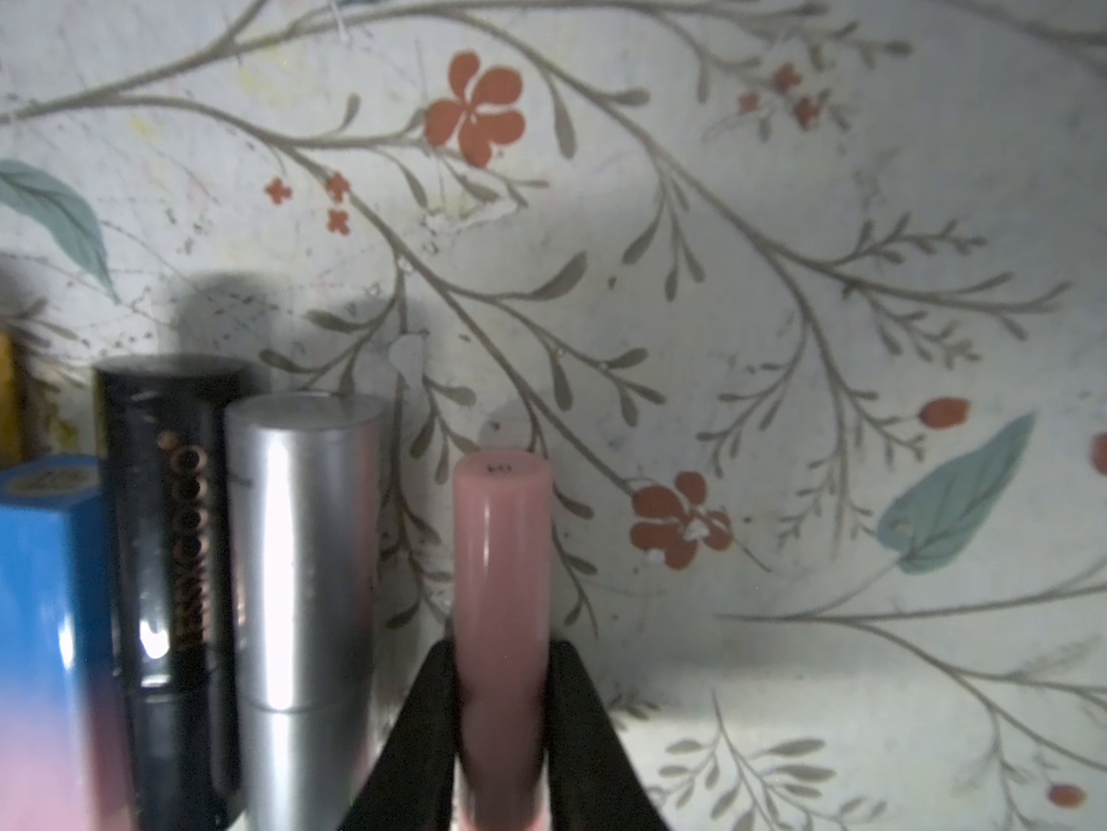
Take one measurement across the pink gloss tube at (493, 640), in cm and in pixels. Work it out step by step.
Actual span ≈ 1.6 cm
Opposite edges: (454, 640), (548, 640)
Span in pixels = 548 - 454 = 94 px
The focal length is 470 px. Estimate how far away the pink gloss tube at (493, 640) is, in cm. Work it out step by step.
Distance from the camera = focal length × actual span / span in pixels = 470 × 1.6 / 94 = 8.0 cm
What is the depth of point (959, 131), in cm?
7.6
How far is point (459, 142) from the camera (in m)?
0.08
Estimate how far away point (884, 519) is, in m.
0.09
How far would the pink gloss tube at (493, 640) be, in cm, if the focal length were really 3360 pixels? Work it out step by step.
Distance from the camera = focal length × actual span / span in pixels = 3360 × 1.6 / 94 = 57.2 cm
